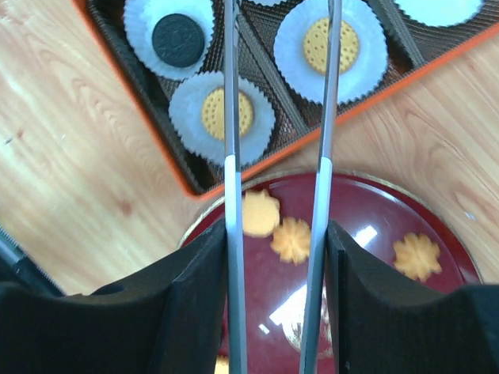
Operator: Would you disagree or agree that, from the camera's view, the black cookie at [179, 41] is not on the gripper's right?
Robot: agree
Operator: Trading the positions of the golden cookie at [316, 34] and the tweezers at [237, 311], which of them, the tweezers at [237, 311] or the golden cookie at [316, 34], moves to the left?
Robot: the golden cookie
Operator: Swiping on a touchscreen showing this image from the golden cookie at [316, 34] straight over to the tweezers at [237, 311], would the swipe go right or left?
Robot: left
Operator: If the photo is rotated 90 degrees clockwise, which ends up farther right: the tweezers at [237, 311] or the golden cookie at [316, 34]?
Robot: the golden cookie
